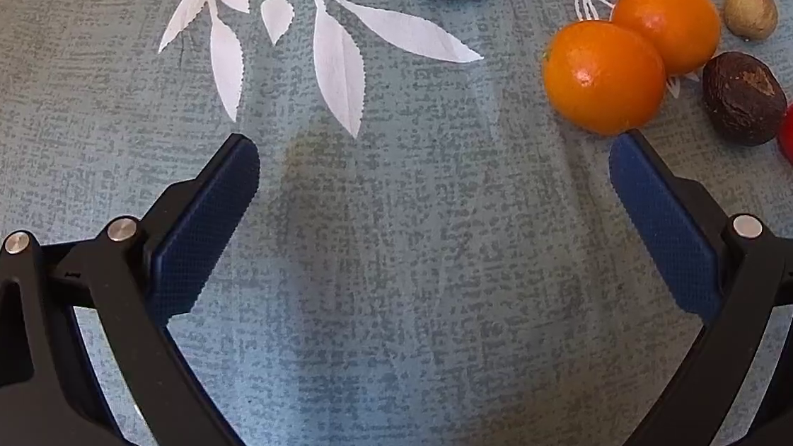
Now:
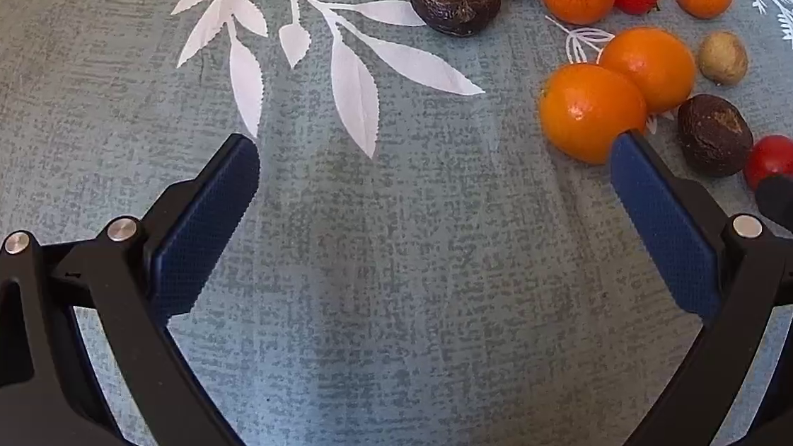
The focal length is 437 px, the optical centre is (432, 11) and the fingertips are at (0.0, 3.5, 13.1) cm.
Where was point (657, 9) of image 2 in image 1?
out of view
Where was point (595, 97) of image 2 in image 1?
[606, 59]
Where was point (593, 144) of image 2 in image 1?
[605, 113]
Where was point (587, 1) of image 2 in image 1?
out of view
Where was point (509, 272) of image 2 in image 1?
[510, 263]
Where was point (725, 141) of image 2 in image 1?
[756, 105]
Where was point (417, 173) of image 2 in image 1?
[406, 153]
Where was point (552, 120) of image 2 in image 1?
[557, 87]
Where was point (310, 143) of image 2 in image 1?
[290, 124]
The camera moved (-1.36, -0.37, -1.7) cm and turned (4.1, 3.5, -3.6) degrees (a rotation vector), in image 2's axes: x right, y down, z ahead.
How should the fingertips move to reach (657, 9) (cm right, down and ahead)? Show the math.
Match in image 1: out of view, so can't triangulate
Depth ≈ 21.3 cm
Right of the camera ≈ 12.1 cm
Down from the camera ≈ -0.1 cm
From the fingertips = (right, down, depth) − fingertips = (12.1, -0.1, 21.3) − (0.0, 3.5, 13.1) = (12.1, -3.6, 8.2) cm
If I closed now, would that point be between the fingertips? no
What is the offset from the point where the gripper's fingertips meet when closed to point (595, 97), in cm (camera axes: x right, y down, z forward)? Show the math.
Match in image 1: (606, 59)
Lens distortion: too large to triangulate
Depth ≈ 13.7 cm
Right of the camera ≈ 5.5 cm
Down from the camera ≈ 2.9 cm
From the fingertips = (right, down, depth) − fingertips = (5.5, 2.9, 13.7) − (0.0, 3.5, 13.1) = (5.5, -0.6, 0.6) cm
If I closed now, would that point be between the fingertips? no
